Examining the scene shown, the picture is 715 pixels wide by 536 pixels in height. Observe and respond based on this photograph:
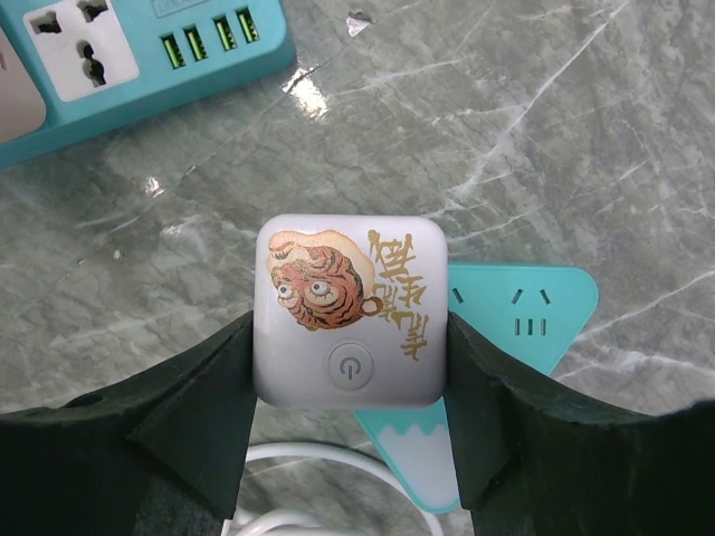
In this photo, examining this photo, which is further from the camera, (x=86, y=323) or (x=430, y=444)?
(x=86, y=323)

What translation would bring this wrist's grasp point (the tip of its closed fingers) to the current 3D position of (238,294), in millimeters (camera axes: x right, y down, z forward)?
(-60, -4, 75)

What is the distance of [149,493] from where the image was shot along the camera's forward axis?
0.241 feet

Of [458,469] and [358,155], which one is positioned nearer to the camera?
[458,469]

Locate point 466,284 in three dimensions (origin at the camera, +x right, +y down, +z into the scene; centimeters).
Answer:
(4.3, 0.8, 18.8)

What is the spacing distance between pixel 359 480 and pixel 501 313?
136 millimetres

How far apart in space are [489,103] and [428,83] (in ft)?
0.105

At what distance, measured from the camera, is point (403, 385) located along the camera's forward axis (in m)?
0.123

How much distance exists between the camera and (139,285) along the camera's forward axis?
0.721ft

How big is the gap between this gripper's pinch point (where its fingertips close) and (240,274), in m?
0.095

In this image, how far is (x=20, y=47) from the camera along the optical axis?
0.549ft

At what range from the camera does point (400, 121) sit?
0.213 m

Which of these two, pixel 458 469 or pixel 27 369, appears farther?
pixel 27 369

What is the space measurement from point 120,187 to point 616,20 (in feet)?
0.831

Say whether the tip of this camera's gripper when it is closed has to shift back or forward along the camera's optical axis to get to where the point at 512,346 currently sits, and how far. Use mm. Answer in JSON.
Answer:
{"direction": "forward", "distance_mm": 43}

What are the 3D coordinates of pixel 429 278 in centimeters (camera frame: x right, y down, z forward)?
(1.8, 0.4, 12.5)

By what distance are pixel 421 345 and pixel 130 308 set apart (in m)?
0.167

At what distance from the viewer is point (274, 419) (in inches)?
9.46

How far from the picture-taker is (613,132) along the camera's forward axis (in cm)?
22.3

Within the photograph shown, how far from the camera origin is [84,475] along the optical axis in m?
0.058

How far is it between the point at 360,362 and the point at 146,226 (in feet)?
0.483

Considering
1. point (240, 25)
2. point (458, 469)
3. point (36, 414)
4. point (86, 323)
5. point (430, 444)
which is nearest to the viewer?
point (36, 414)

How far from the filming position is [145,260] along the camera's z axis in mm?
217

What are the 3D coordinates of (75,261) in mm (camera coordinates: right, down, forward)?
(-143, -2, 215)

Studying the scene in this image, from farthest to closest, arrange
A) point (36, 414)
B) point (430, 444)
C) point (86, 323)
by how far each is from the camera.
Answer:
point (86, 323), point (430, 444), point (36, 414)

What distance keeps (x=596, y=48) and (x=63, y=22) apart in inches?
9.22

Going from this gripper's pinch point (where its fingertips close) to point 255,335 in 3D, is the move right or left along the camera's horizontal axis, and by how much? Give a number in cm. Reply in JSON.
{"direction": "left", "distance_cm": 2.7}
